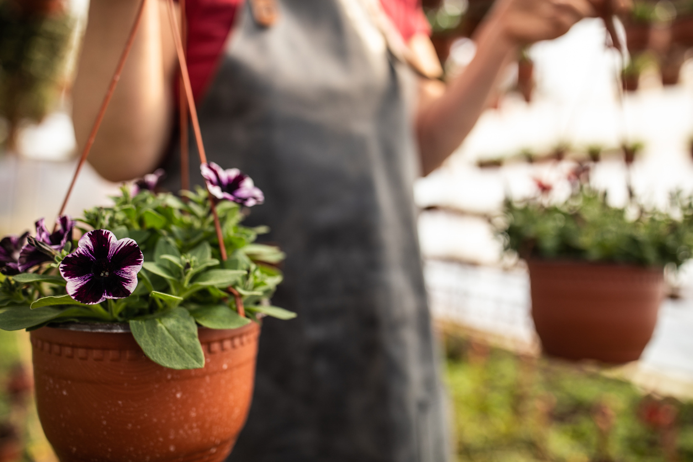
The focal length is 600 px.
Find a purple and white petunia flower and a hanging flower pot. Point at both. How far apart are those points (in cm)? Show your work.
Purple and white petunia flower: at (101, 267), depth ≈ 43.5 cm
Hanging flower pot: at (594, 308), depth ≈ 98.9 cm
Difference across the image ≈ 59.1 cm
Depth difference = 98.9 - 43.5 = 55.4 cm
Distance = √(difference across the image² + depth difference²) = √(59.1² + 55.4²) = 81.0 cm
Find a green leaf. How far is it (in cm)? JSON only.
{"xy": [169, 339], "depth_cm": 45.9}
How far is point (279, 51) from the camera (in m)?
0.94
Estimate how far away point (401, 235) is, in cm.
108.5
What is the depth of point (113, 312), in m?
0.49
